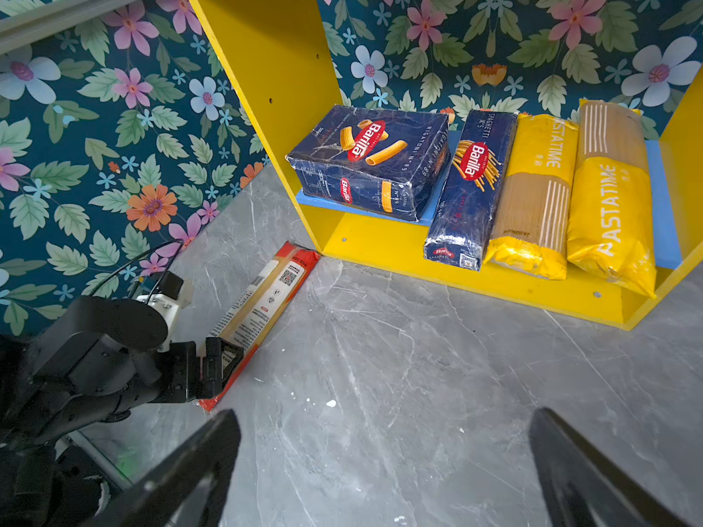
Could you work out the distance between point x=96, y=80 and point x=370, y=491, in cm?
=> 77.9 cm
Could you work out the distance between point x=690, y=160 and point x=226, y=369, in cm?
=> 60.6 cm
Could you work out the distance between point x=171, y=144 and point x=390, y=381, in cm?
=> 68.4 cm
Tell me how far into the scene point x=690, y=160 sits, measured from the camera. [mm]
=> 279 mm
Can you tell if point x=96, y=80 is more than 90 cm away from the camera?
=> no
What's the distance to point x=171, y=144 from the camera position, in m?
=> 0.710 m
